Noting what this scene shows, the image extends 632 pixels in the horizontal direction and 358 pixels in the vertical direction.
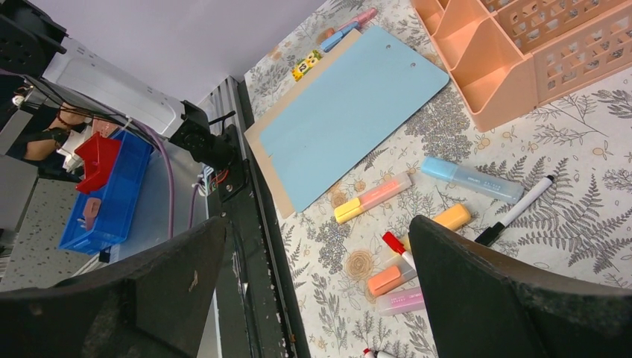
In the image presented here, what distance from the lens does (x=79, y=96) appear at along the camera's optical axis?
2.615 ft

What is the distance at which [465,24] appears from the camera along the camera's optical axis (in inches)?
17.95

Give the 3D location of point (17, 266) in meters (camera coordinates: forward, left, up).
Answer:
(1.801, 1.702, -0.473)

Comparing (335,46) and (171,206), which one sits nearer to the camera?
(335,46)

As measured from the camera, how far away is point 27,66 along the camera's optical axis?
425 mm

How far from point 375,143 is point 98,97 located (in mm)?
435

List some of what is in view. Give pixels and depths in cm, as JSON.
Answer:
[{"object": "desk", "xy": [566, 127], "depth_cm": 35.3}]

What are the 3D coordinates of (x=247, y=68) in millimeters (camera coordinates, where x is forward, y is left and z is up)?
(889, 197, 314)

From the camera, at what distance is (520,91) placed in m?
0.352

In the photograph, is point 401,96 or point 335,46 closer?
point 401,96

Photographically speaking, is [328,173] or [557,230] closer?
[557,230]

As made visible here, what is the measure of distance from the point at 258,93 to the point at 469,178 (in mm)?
538

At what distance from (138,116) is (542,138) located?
23.05 inches

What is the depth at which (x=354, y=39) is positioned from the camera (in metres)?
0.610

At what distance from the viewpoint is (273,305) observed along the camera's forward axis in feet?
1.570

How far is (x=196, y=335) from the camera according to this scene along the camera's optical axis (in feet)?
0.372

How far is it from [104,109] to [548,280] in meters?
1.010

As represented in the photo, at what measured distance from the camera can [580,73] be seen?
341 millimetres
